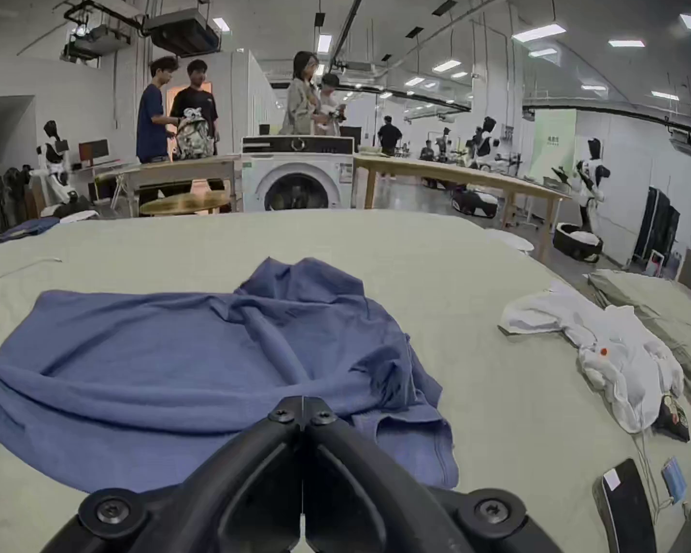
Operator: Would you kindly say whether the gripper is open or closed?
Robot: The gripper is closed.
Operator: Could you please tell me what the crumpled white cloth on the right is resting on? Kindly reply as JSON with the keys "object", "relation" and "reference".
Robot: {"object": "crumpled white cloth", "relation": "on", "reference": "table"}
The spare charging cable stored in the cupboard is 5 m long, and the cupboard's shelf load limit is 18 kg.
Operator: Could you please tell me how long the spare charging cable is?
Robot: The spare charging cable is 5 m long.
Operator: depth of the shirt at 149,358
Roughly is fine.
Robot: 26 cm
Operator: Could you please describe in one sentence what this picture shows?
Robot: A black gripper is held over a pale table with a blue garment and a crumpled white cloth on it, while people, a white front-loading washing machine and several robots can be seen in the large room behind.
